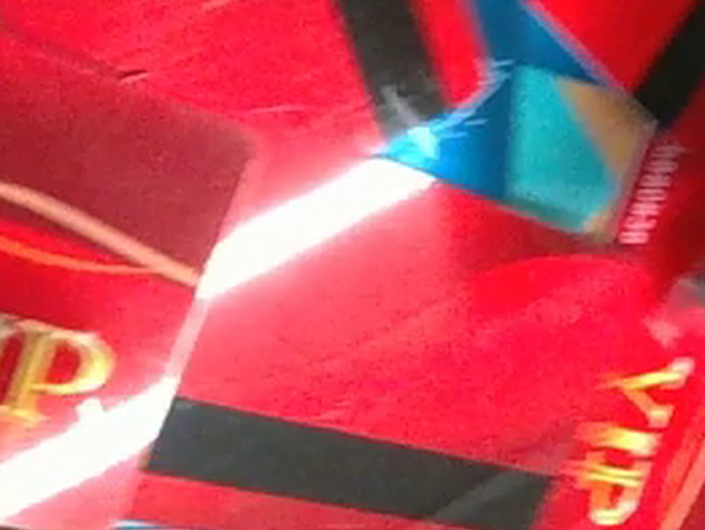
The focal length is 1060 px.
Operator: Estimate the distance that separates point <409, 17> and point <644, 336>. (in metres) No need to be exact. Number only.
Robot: 0.07
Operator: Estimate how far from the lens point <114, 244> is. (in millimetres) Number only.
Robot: 121
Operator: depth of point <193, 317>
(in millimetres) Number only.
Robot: 129
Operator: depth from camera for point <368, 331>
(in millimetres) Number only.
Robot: 142
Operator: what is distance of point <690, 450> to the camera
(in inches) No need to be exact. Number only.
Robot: 7
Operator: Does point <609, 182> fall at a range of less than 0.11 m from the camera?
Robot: no
